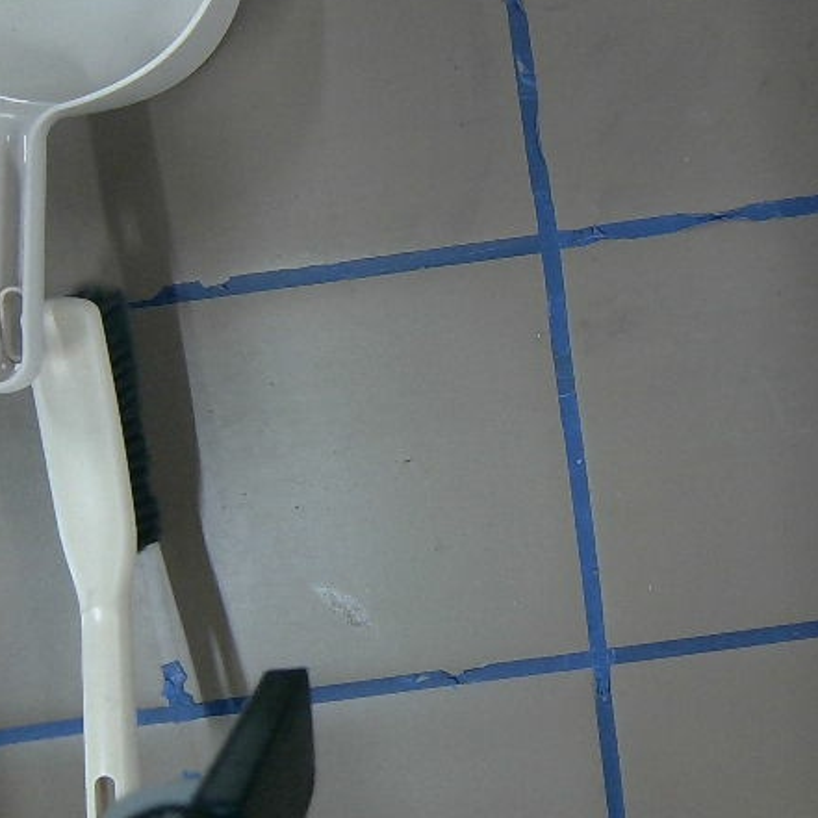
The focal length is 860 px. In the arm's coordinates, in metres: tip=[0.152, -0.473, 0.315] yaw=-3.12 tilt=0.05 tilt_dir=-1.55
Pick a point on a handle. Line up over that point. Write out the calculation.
Handle: pixel (6, 260)
Going straight down, the gripper lands at: (526, 442)
Gap right in the picture ≈ -0.241 m
Gap up in the picture ≈ 0.100 m
Picture right, in the arm's axes = (cos(yaw), sin(yaw)) = (cos(-3.12), sin(-3.12)) = (-1.000, -0.022)
Picture up, in the arm's axes = (-sin(yaw), cos(yaw)) = (0.022, -1.000)
Move = gap right × picture right + gap up × picture up = -0.241 × (-1.000, -0.022) + 0.100 × (0.022, -1.000) = (0.243, -0.095) m
New position = tip + move = (0.152, -0.473) + (0.243, -0.095) = (0.395, -0.568) m
Length of the move = √(0.243² + (-0.095)²) = 0.261 m
Lined up already (within 0.02 m)? 0.261 ≥ 0.02, so no
